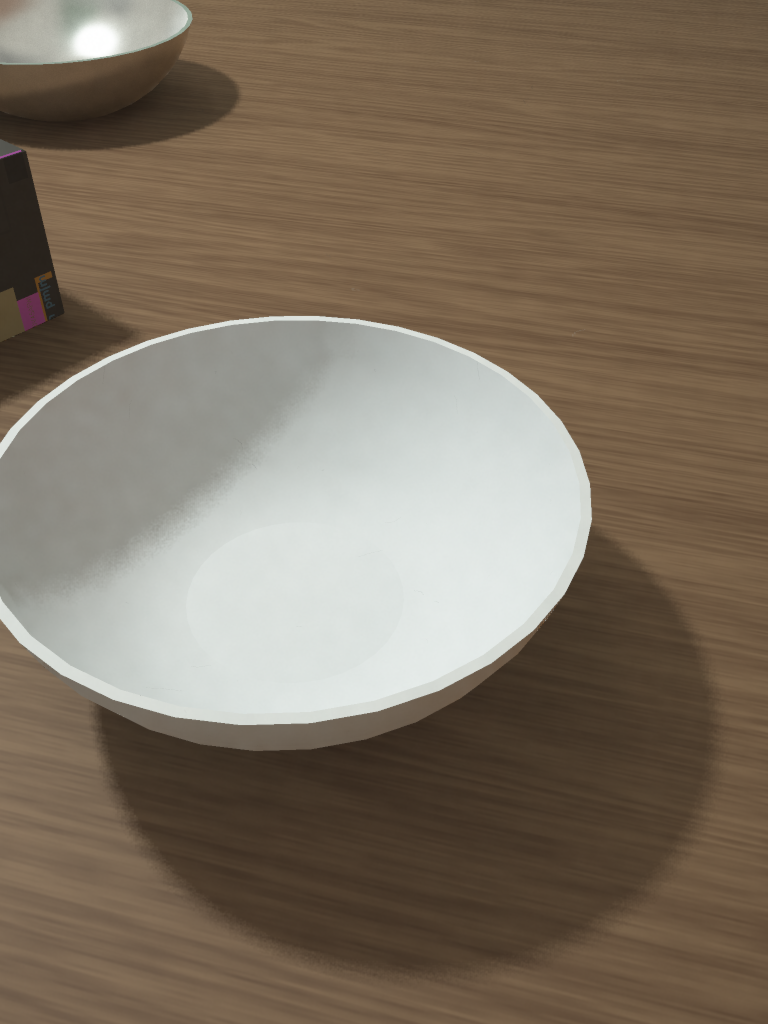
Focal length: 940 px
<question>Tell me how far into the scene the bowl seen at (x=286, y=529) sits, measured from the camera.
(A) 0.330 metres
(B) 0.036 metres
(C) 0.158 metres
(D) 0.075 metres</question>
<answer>(A)</answer>
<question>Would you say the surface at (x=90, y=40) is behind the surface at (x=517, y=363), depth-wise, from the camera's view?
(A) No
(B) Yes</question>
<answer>(B)</answer>
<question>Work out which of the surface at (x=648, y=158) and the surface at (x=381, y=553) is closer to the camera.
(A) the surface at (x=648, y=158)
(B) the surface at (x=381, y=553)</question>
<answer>(B)</answer>
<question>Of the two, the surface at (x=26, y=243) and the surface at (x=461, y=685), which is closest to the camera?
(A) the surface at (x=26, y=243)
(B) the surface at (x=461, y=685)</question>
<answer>(B)</answer>
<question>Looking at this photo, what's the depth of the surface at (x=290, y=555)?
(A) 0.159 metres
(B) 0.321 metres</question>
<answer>(B)</answer>
